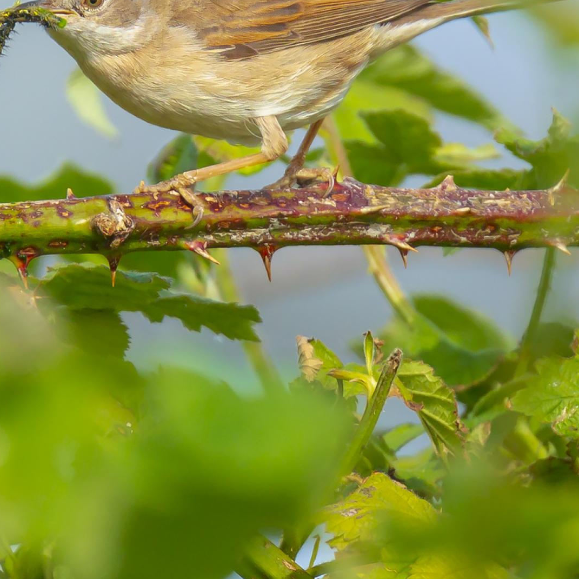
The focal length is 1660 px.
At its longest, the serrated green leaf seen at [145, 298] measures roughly 5.5 centimeters.
